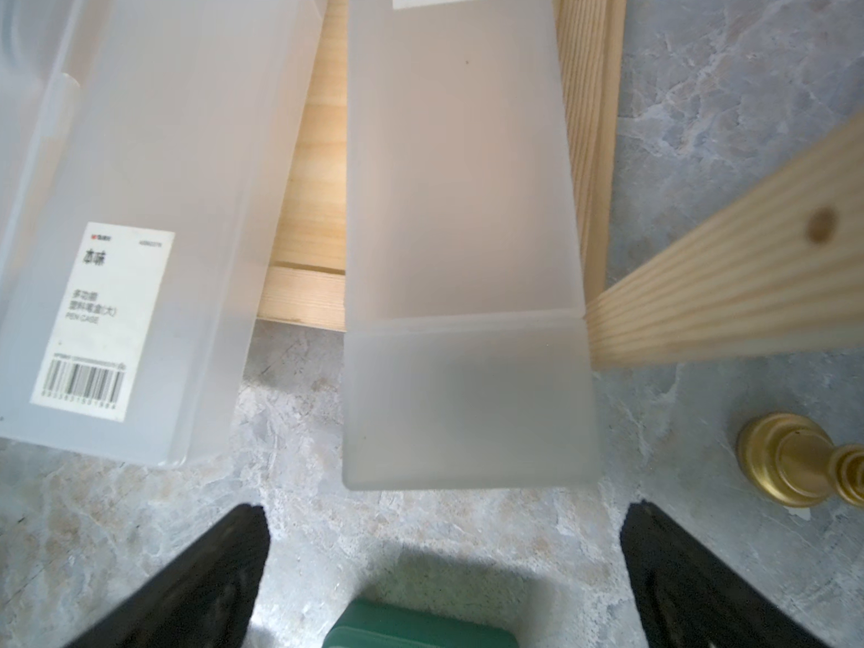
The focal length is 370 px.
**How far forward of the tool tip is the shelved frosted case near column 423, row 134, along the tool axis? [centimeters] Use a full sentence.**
The shelved frosted case near column 423, row 134 lies ahead of the gripper tips, along the gripper axis, by 7.5 centimeters.

